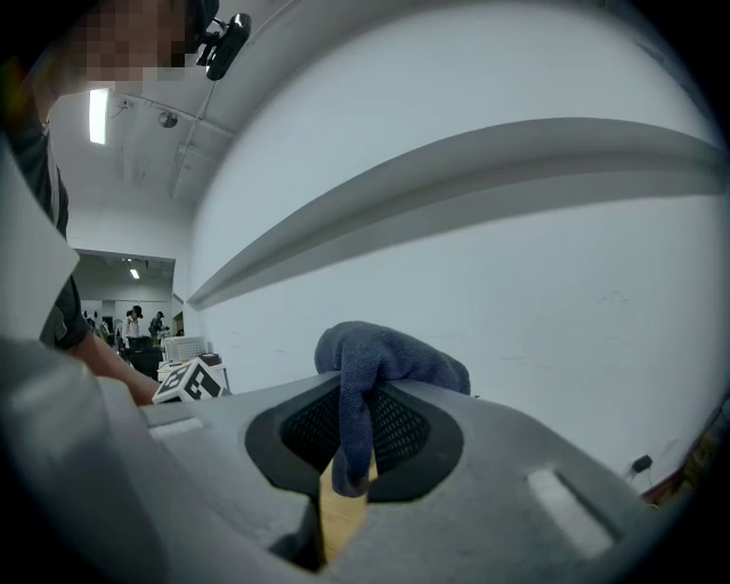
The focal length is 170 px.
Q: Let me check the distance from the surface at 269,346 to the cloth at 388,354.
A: I'd say 94.2 centimeters.
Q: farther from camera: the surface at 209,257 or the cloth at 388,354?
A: The surface at 209,257 lies farther out.
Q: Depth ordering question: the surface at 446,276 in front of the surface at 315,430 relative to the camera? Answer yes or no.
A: No
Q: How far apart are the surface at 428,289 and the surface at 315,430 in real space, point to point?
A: Around 43.3 centimeters, point to point.
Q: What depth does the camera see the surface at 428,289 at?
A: It's 44.6 centimeters away.
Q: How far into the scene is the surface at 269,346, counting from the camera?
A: It's roughly 83.1 centimeters from the lens.
